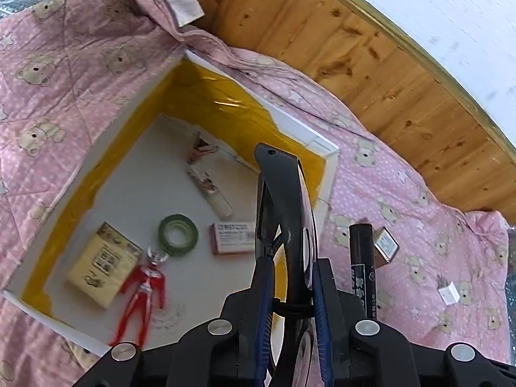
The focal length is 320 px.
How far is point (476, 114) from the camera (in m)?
0.492
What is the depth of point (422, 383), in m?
0.065
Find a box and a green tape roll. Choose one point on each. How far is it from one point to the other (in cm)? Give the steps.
Box: at (131, 181), depth ≈ 33.3 cm
Green tape roll: at (179, 225), depth ≈ 34.2 cm
Difference in the image plane ≈ 7.7 cm
Depth difference = 34.2 - 33.3 = 0.9 cm
Straight-line distance = √(difference in the image plane² + depth difference²) = √(7.7² + 0.9²) = 7.8 cm
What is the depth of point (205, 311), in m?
0.318
